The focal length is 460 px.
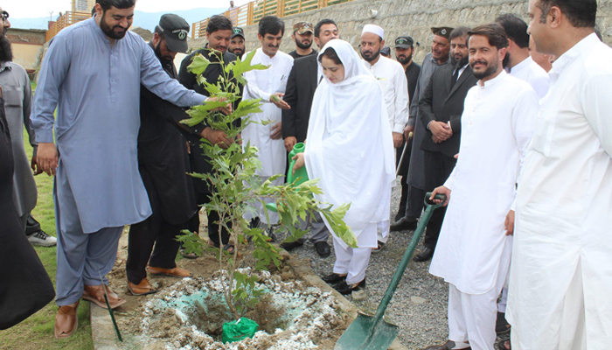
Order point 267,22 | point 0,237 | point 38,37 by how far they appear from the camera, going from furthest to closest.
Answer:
point 38,37 > point 267,22 > point 0,237

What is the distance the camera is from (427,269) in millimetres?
3988

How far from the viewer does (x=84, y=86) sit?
8.93 feet

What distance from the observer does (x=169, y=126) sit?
3.29 meters

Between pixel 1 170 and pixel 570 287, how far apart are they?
7.98 feet

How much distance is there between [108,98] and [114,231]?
860mm

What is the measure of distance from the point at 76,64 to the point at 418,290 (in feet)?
9.33

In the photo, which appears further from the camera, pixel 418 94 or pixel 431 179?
pixel 418 94

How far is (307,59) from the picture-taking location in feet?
14.4

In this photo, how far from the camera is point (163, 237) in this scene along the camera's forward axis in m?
3.53

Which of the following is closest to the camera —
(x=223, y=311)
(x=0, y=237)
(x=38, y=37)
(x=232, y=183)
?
(x=0, y=237)

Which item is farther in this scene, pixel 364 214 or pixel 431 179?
pixel 431 179

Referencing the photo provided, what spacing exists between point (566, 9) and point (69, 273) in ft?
9.68

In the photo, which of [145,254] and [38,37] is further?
[38,37]

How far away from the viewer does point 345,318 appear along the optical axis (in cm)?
293

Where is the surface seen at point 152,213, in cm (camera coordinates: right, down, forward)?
(-107, 27, 323)

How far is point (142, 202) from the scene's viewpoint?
3.06 metres

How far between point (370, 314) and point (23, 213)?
2.80 meters

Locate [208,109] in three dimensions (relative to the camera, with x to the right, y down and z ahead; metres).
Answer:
(-0.52, -0.35, 2.49)

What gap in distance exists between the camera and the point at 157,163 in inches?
126

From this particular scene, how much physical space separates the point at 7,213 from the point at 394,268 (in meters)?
2.92

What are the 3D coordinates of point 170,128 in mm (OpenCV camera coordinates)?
(-960, -332, 3293)

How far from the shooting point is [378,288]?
11.9 feet
